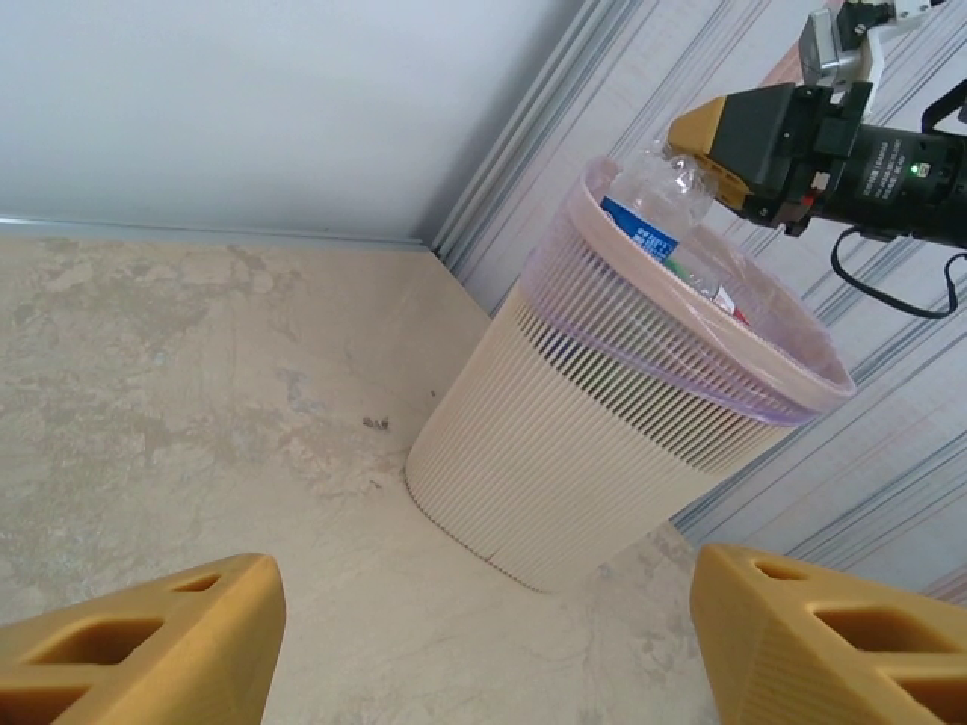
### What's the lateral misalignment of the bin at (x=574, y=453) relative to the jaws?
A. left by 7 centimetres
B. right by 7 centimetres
B

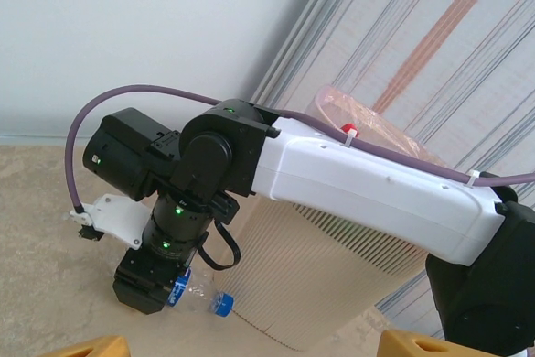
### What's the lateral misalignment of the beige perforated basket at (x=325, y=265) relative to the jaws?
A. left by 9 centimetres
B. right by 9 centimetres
B

